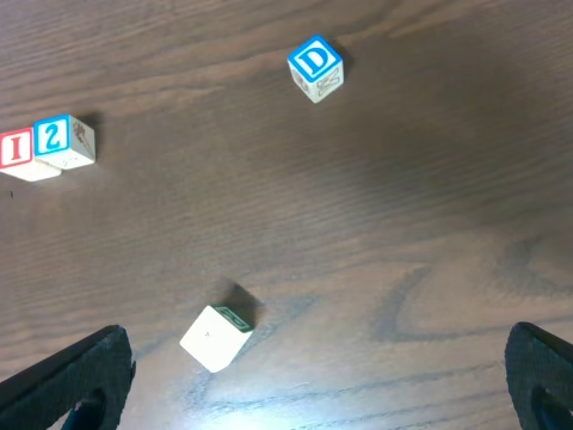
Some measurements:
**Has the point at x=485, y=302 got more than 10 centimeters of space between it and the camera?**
yes

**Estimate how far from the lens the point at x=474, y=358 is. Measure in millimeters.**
244 millimeters

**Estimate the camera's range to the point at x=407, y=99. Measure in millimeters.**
287 millimeters

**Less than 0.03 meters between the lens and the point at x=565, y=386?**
no

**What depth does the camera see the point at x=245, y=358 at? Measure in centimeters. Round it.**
27 centimeters

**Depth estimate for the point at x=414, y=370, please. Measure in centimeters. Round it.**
25 centimeters

